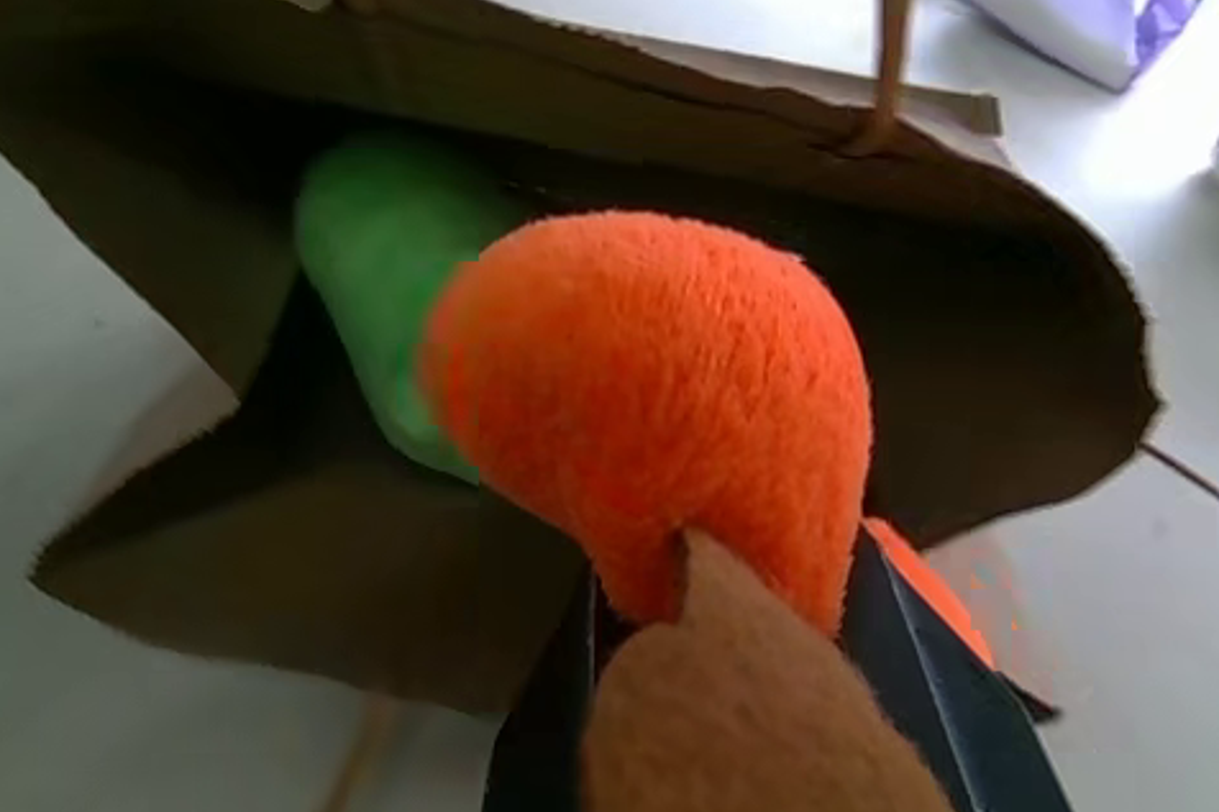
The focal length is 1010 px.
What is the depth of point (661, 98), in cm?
13.9
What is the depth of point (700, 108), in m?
0.14
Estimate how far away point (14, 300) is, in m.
0.27
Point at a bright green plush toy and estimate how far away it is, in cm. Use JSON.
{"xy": [395, 211], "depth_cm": 19.1}
